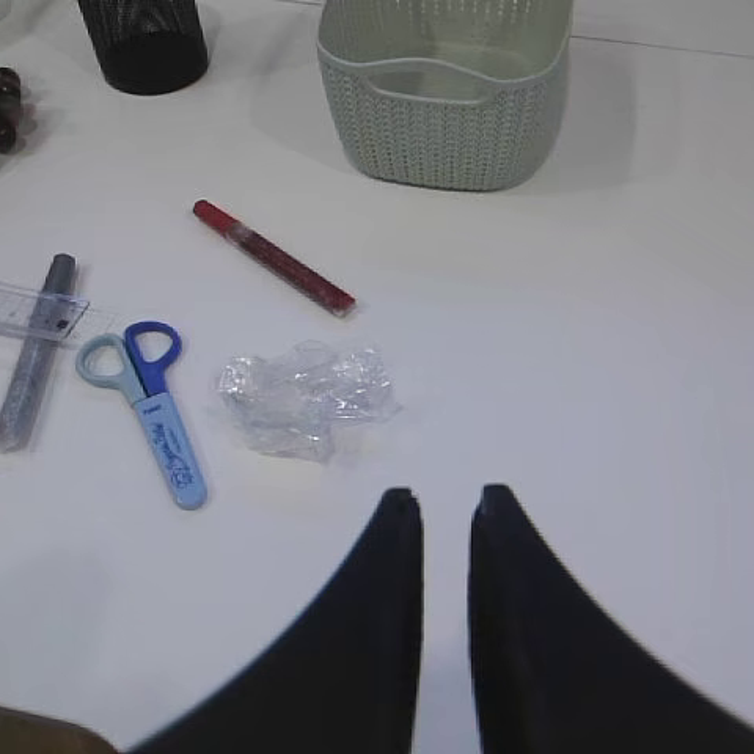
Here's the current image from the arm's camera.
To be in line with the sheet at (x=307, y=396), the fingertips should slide 0.068 m to the left.
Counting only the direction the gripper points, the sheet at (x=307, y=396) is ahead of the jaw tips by 0.267 m.
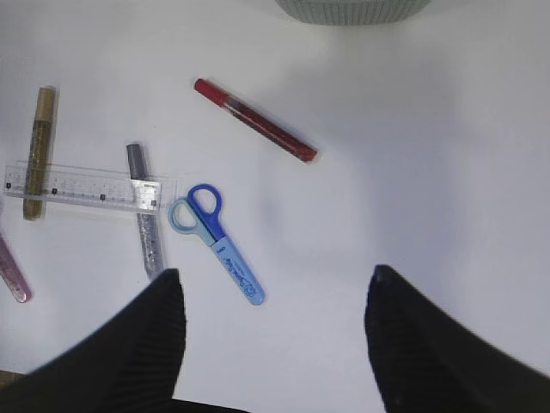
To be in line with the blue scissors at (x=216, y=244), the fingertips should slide 0.048 m to the left.
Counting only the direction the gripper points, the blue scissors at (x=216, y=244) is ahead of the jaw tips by 0.234 m.
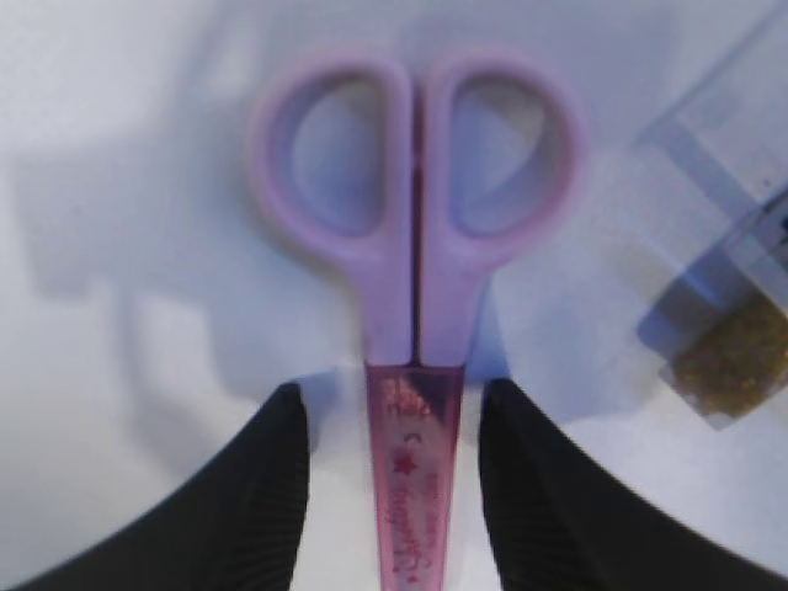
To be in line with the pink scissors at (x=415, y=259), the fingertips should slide 0.004 m to the right.
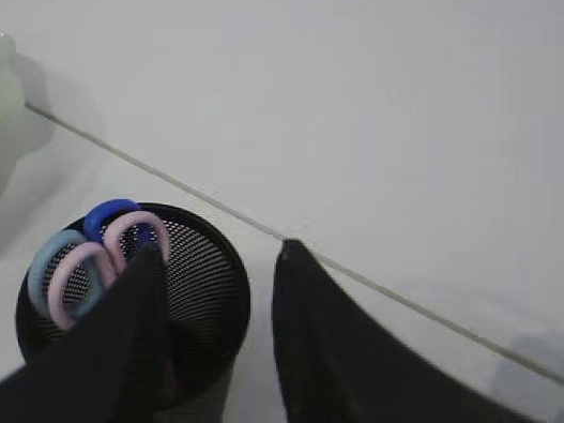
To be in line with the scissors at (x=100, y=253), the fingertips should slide 0.041 m to the left.
